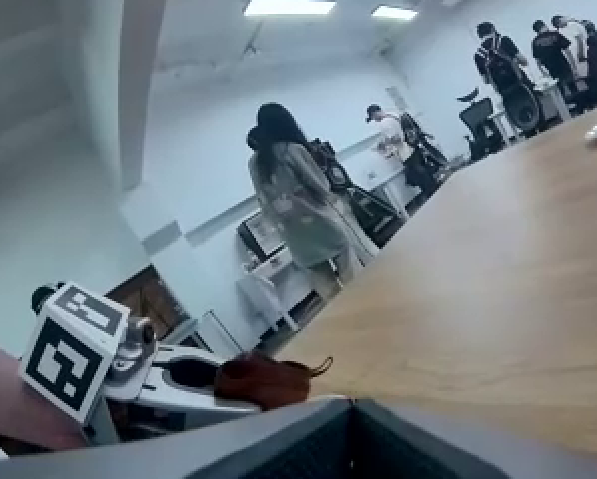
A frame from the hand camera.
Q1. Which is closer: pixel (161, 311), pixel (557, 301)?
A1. Pixel (557, 301)

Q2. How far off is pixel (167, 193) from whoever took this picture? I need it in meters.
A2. 2.91 m

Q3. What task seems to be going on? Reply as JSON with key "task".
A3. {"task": "handling a brown shoe"}

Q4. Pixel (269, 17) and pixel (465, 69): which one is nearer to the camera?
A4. Pixel (269, 17)

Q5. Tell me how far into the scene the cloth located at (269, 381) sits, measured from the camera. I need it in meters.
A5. 0.23 m

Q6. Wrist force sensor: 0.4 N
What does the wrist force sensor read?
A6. 0.4 N

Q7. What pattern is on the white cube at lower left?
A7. Black-and-white square marker pattern

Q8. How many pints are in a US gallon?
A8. 8 pints

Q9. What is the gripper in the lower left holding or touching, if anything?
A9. Apparently a reddish-brown shoe

